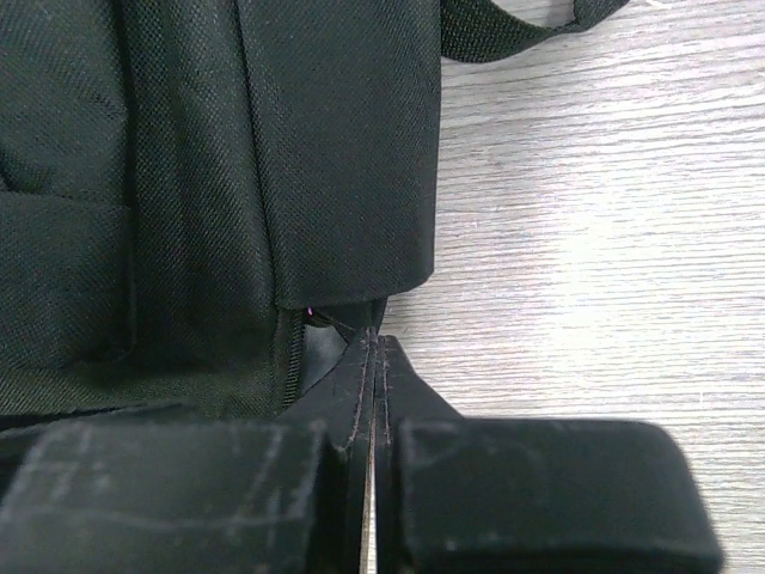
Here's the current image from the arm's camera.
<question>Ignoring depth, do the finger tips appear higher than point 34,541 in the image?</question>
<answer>Yes.</answer>
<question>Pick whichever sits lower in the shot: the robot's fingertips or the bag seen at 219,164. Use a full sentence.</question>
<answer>In the shot, the robot's fingertips appear lower than the bag seen at 219,164.</answer>
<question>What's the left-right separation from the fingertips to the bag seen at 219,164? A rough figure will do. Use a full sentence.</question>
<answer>The TCP must translate sideways to align with the bag seen at 219,164, by 0.04m to the left.</answer>
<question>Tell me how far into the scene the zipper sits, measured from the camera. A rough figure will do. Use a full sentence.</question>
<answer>From the viewpoint of this photo, the zipper is 0.15m away.</answer>
